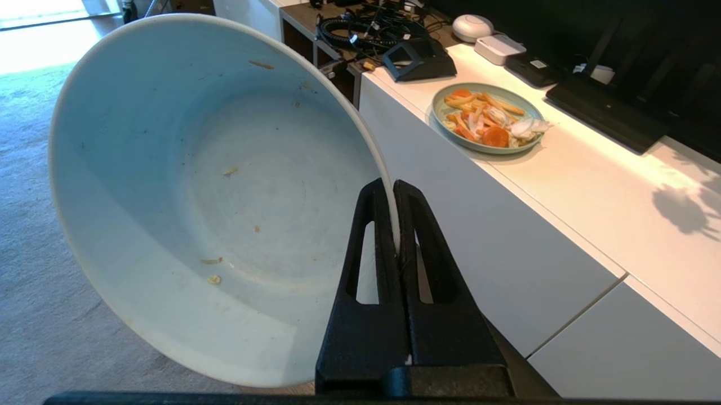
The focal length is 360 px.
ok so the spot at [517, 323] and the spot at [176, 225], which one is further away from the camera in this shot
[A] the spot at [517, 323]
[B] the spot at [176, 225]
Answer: [A] the spot at [517, 323]
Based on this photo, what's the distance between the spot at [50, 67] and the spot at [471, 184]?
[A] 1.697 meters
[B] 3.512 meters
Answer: [A] 1.697 meters
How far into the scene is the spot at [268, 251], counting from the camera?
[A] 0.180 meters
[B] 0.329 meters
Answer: [A] 0.180 meters
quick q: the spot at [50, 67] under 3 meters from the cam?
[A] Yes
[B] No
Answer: [A] Yes
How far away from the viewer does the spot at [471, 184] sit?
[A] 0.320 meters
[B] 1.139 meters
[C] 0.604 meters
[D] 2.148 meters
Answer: [C] 0.604 meters
